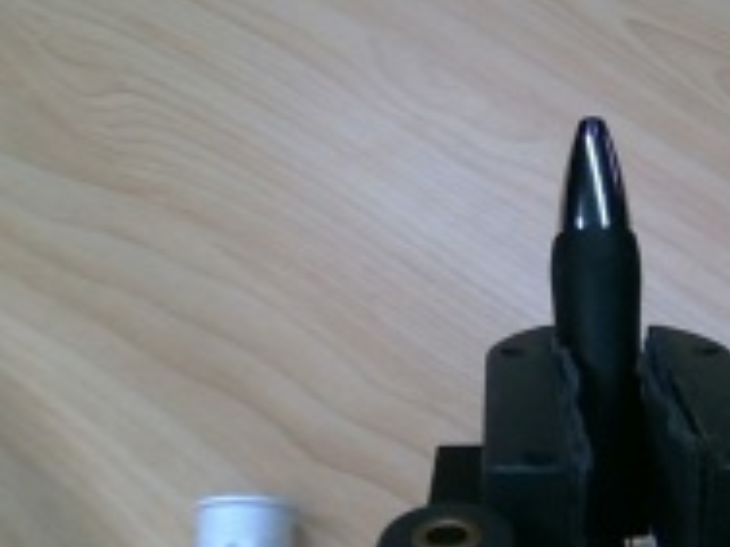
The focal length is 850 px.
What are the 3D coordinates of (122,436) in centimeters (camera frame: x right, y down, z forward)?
(-6.9, 4.8, 26.1)

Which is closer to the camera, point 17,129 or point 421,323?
point 421,323

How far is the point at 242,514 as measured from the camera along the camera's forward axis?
0.705 ft

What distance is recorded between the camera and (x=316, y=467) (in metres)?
0.243

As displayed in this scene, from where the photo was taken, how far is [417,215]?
27.8 centimetres

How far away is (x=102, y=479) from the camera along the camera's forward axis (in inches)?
10.04

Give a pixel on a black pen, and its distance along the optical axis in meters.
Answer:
(599, 250), 0.090 meters

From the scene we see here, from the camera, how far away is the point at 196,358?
0.268 meters

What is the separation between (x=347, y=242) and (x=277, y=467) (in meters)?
0.075

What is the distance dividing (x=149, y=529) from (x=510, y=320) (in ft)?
0.388

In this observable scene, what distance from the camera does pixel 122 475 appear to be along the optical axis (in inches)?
10.03

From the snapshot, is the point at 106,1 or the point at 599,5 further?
the point at 106,1

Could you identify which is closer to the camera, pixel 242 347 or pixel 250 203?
pixel 242 347

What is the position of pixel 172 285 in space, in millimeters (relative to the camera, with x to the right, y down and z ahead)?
(-59, 4, 283)

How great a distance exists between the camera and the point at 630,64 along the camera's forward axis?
29.1 centimetres

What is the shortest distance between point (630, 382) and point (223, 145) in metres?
0.236

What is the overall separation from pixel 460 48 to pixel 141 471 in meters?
0.178

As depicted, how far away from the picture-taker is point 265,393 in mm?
258
